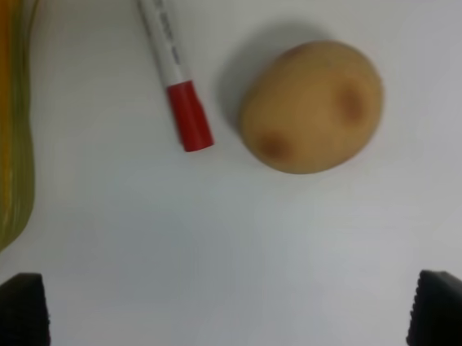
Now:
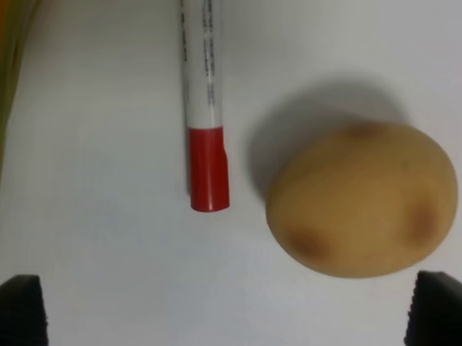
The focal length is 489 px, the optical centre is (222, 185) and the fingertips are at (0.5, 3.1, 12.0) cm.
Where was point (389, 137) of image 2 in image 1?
[312, 49]
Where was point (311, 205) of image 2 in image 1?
[268, 113]
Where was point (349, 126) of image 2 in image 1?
[284, 52]
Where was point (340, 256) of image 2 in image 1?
[300, 150]
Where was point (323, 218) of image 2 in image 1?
[279, 121]
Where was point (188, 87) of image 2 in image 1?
[157, 55]
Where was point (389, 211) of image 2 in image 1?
[324, 101]
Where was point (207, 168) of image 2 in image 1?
[188, 114]
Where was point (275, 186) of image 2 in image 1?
[240, 112]
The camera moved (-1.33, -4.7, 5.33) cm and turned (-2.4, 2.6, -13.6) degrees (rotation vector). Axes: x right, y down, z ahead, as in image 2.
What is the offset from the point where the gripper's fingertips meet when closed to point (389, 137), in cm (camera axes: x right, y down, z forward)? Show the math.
In image 1: (312, 49)
Lens distortion: small
With the camera's turn undone = (312, 49) rotated by (2.4, -2.6, 13.6) degrees = (322, 51)
Parallax in y = 51 - 137 = -86 px
Pixels from centre = 51 - 185 = -134 px
Depth = (focal length * move down - pixels from centre * move ahead) / parallax = (489 * (-4.7) - (-134) * 5.33) / (-86) = (-2298.3 - (-714.22)) / (-86) = -1584.08 / (-86) = 18.4 cm
Right of the camera = (x - centre x) * depth / focal length = (389 - 222) * 18.4 / 489 = 6.3 cm
Down from the camera = (y - centre y) * depth / focal length = (137 - 185) * 18.4 / 489 = -1.8 cm
Offset = (right, down, depth) - fingertips = (6.3, -1.8, 18.4) - (0.5, 3.1, 12.0) = (5.8, -4.9, 6.4) cm
Would the fingertips close on that exact spot? no
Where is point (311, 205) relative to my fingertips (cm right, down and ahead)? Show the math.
In image 1: (268, 113)
Lens distortion: small
With the camera's turn undone = (268, 113) rotated by (2.4, -2.6, 13.6) degrees = (264, 103)
Parallax in y = 103 - 205 = -102 px
Pixels from centre = 103 - 185 = -82 px
Depth = (focal length * move down - pixels from centre * move ahead) / parallax = (489 * (-4.7) - (-82) * 5.33) / (-102) = (-2298.3 - (-437.06)) / (-102) = -1861.24 / (-102) = 18.2 cm
Right of the camera = (x - centre x) * depth / focal length = (311 - 222) * 18.2 / 489 = 3.3 cm
Down from the camera = (y - centre y) * depth / focal length = (205 - 185) * 18.2 / 489 = 0.7 cm
Offset = (right, down, depth) - fingertips = (3.3, 0.7, 18.2) - (0.5, 3.1, 12.0) = (2.8, -2.4, 6.2) cm
Would the fingertips close on that exact spot? no
